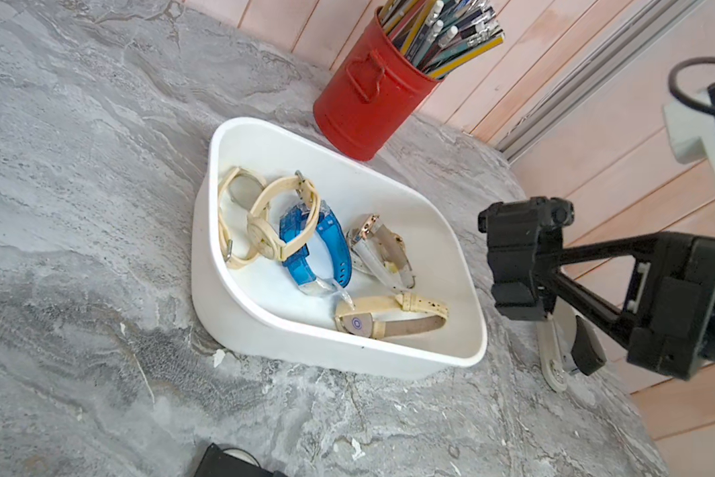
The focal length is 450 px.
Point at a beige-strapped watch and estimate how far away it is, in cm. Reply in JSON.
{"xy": [359, 313], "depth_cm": 35.4}
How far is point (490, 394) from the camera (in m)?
0.442
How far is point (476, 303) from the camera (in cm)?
38.0
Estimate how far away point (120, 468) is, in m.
0.234
